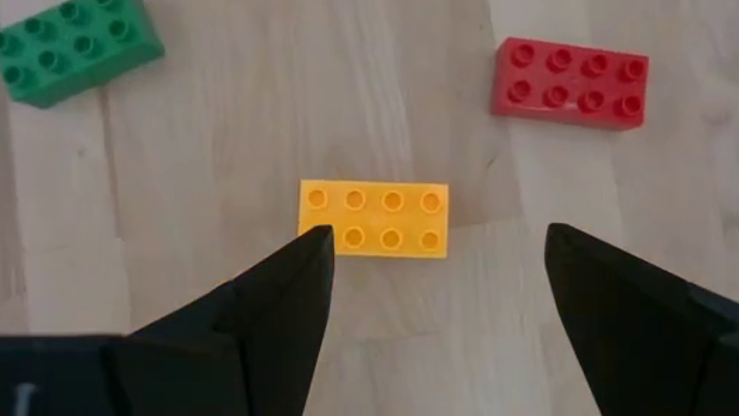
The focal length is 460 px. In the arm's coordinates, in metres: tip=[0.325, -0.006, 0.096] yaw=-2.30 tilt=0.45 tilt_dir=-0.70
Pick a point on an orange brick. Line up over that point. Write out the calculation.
Orange brick: pixel (373, 219)
Where the gripper would land: (420, 227)
Gap right in the image: about -0.019 m
Gap up in the image: about 0.003 m
Image right, in the arm's axes = (cos(yaw), sin(yaw)) = (cos(-2.30), sin(-2.30)) = (-0.666, -0.746)
Image up, in the arm's axes = (-sin(yaw), cos(yaw)) = (0.746, -0.666)
Move = gap right * image right + gap up * image up = -0.019 * (-0.666, -0.746) + 0.003 * (0.746, -0.666) = (0.015, 0.012) m
Goal = tip + move = (0.325, -0.006) + (0.015, 0.012) = (0.340, 0.006) m
Distance to move = sqrt(0.015^2 + 0.012^2) = 0.019 m
Lined up before the move (within 0.02 m)? 0.019 < 0.02, so yes
